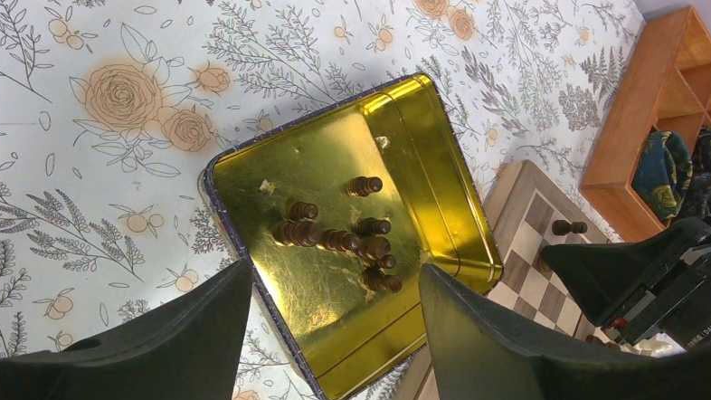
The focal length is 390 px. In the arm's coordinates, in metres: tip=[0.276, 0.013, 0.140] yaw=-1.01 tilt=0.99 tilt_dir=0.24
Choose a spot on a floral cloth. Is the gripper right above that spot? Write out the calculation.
Floral cloth: at (113, 88)
Going straight down, the gripper lands at: (257, 256)
Error right in the picture: about -0.089 m
Error up in the picture: about 0.102 m
Picture right, in the arm's axes = (cos(yaw), sin(yaw)) = (cos(-1.01), sin(-1.01)) = (0.532, -0.847)
Picture up, in the arm's axes = (-sin(yaw), cos(yaw)) = (0.847, 0.532)
Move = error right * picture right + error up * picture up = -0.089 * (0.532, -0.847) + 0.102 * (0.847, 0.532) = (0.039, 0.130) m
New position = tip + move = (0.276, 0.013) + (0.039, 0.130) = (0.315, 0.143) m
Length of the move = sqrt(0.039^2 + 0.130^2) = 0.136 m
Lined up (within 0.02 m)? 0.136 >= 0.02, so no
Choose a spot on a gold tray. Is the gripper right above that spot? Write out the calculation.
Gold tray: at (350, 328)
Going straight down, the gripper lands at: (257, 256)
Error right in the picture: about 0.072 m
Error up in the picture: about -0.055 m
Picture right, in the arm's axes = (cos(yaw), sin(yaw)) = (cos(-1.01), sin(-1.01)) = (0.532, -0.847)
Picture up, in the arm's axes = (-sin(yaw), cos(yaw)) = (0.847, 0.532)
Move = error right * picture right + error up * picture up = 0.072 * (0.532, -0.847) + (-0.055) * (0.847, 0.532) = (-0.008, -0.090) m
New position = tip + move = (0.276, 0.013) + (-0.008, -0.090) = (0.268, -0.077) m
Length of the move = sqrt((-0.008)^2 + (-0.090)^2) = 0.090 m
Lined up (within 0.02 m)? 0.090 >= 0.02, so no
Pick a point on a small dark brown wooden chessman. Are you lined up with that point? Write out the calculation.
Small dark brown wooden chessman: at (364, 185)
Going straight down, the gripper lands at: (257, 256)
Error right in the picture: about 0.073 m
Error up in the picture: about 0.051 m
Picture right, in the arm's axes = (cos(yaw), sin(yaw)) = (cos(-1.01), sin(-1.01)) = (0.532, -0.847)
Picture up, in the arm's axes = (-sin(yaw), cos(yaw)) = (0.847, 0.532)
Move = error right * picture right + error up * picture up = 0.073 * (0.532, -0.847) + 0.051 * (0.847, 0.532) = (0.082, -0.035) m
New position = tip + move = (0.276, 0.013) + (0.082, -0.035) = (0.358, -0.022) m
Length of the move = sqrt(0.082^2 + (-0.035)^2) = 0.089 m
Lined up (within 0.02 m)? 0.089 >= 0.02, so no
